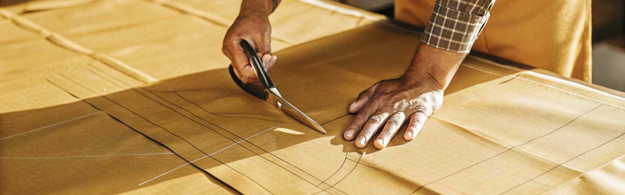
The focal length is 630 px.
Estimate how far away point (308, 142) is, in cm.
92.8
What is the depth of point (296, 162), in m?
0.88
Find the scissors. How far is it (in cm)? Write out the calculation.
Pixel: (269, 90)
Opposite edges: (241, 45), (324, 134)
Size in pixels = sqrt((324 - 241)^2 + (134 - 45)^2) = 122 px
True size ≈ 20.0 cm
Depth = focal length * true size / size in pixels = 630 * 20.0 / 122 = 103.3 cm
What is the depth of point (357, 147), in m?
0.92
